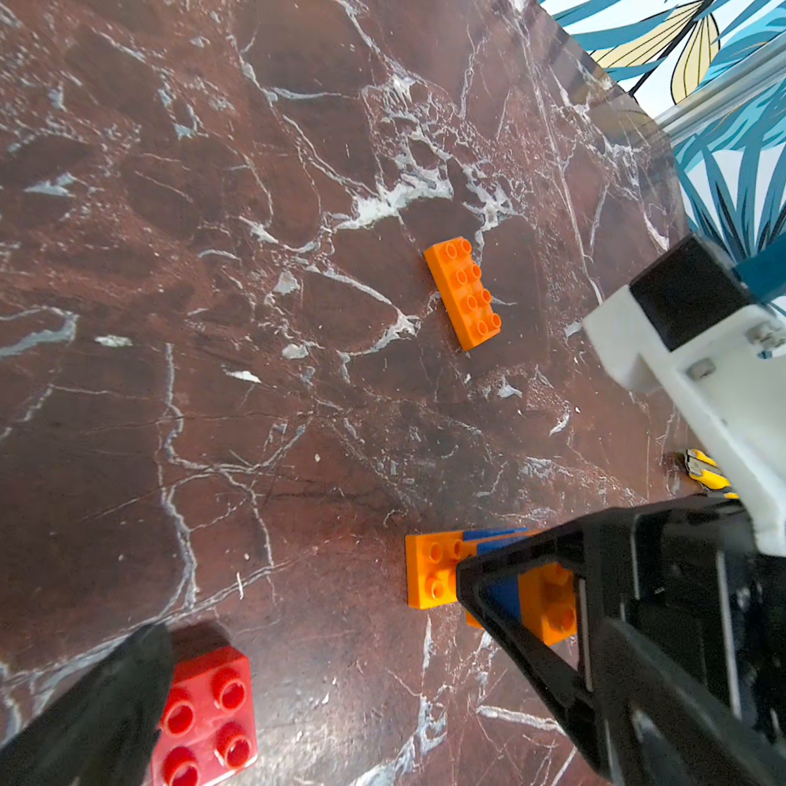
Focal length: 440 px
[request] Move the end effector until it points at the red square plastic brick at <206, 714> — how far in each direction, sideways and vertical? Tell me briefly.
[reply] Roughly 56 mm left and 62 mm down.
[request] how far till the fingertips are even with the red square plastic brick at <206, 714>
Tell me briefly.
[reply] Looks like 20 mm.
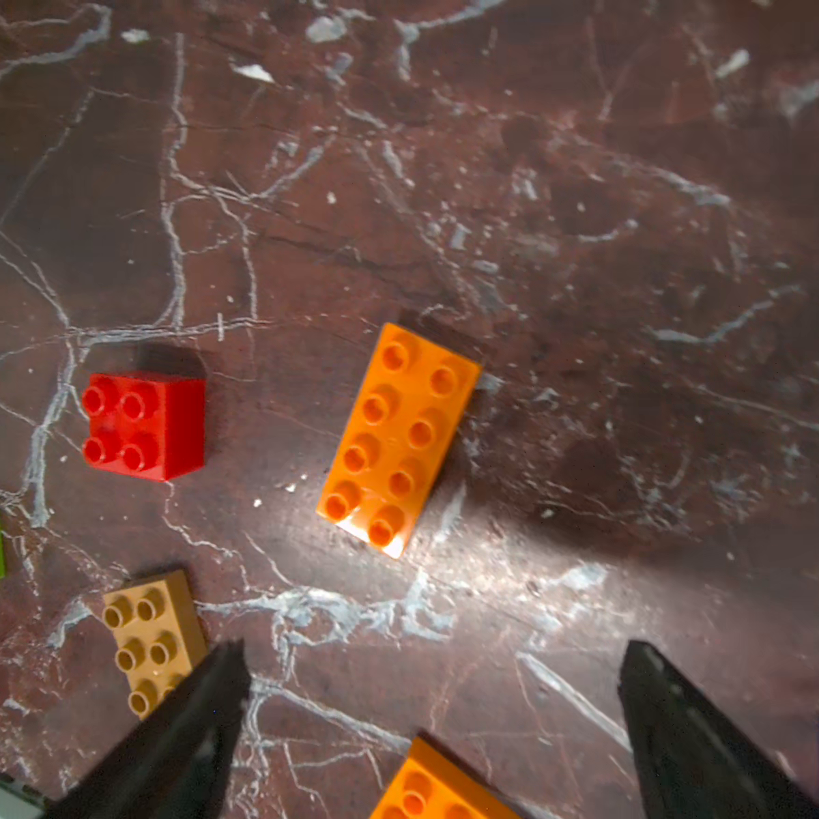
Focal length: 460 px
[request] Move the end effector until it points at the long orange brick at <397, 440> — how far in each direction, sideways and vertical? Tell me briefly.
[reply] Roughly 12 mm left and 14 mm up.
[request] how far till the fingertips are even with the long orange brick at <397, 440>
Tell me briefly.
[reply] Looks like 60 mm.
